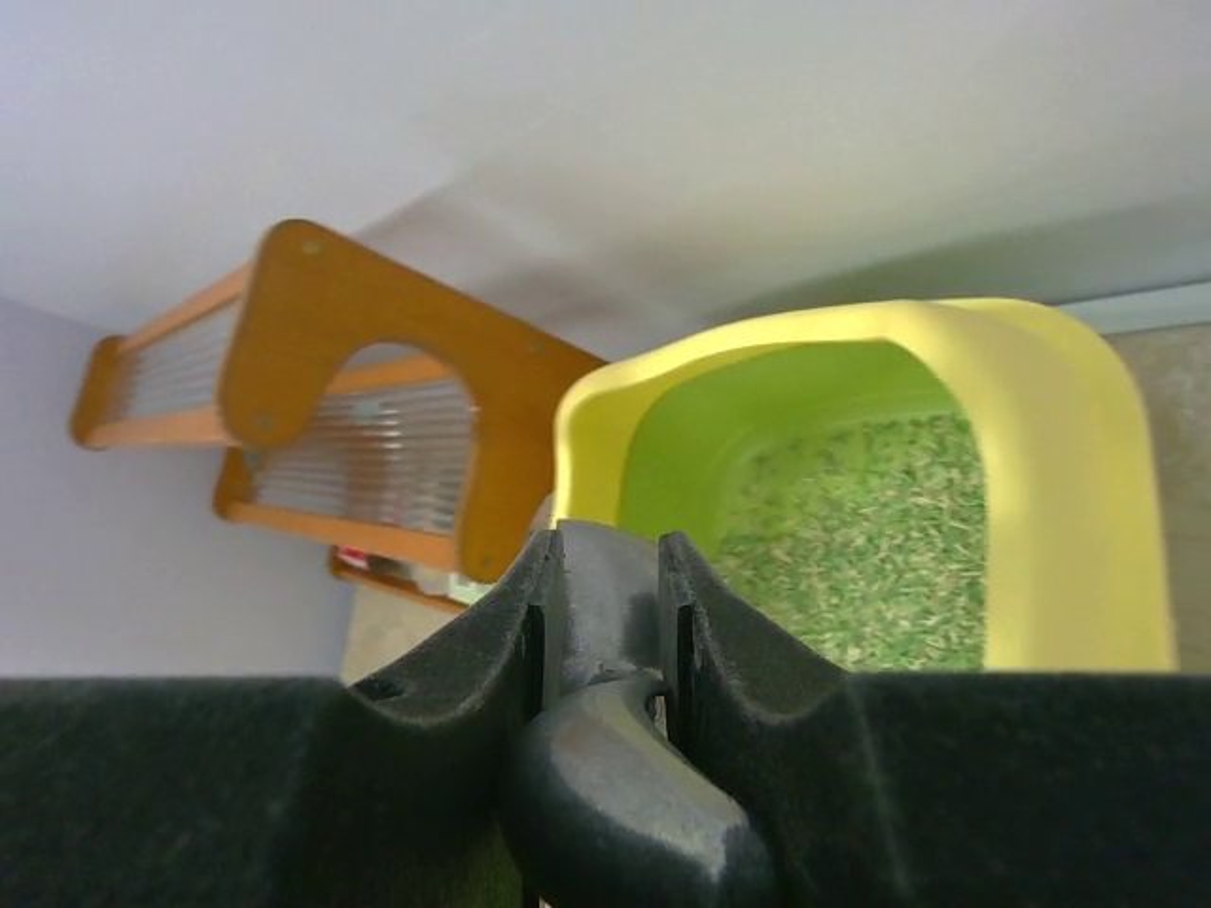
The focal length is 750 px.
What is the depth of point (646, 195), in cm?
36.7
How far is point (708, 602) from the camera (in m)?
0.101
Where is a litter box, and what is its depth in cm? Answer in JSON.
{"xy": [670, 434], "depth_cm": 46.4}
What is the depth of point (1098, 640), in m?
0.241
